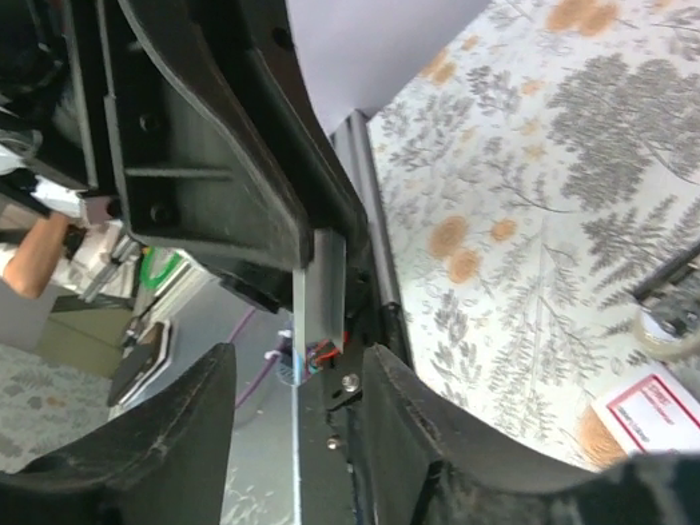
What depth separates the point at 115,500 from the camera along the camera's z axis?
0.06m

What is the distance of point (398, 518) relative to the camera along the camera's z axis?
3.89 inches

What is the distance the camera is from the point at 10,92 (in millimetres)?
237

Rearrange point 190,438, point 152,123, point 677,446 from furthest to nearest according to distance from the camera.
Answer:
point 677,446 > point 152,123 > point 190,438

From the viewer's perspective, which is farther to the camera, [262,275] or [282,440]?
[282,440]

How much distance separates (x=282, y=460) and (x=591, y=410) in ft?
0.88

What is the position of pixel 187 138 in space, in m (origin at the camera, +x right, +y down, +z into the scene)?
(-0.051, -0.039, 0.180)

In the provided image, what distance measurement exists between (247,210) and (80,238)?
1.41 meters

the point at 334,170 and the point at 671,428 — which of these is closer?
the point at 334,170

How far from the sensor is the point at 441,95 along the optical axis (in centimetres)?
59.4

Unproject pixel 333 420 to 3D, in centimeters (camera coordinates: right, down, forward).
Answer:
(-1.4, 12.6, 45.8)

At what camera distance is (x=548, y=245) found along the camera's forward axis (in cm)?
39.4

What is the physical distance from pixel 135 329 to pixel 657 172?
84.6cm

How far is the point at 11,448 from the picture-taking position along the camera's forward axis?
1.91 meters

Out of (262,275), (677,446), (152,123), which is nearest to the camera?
(152,123)

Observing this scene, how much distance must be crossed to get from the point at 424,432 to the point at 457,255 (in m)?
0.38

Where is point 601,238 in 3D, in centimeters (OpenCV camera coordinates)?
(15.2, -1.4, 36.5)

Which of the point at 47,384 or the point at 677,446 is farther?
the point at 47,384

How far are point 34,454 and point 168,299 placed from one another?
1468 mm

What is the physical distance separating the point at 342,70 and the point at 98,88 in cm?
54.1

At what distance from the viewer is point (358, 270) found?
524mm

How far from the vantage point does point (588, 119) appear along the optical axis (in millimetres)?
424

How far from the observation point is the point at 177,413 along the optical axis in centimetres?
9.2
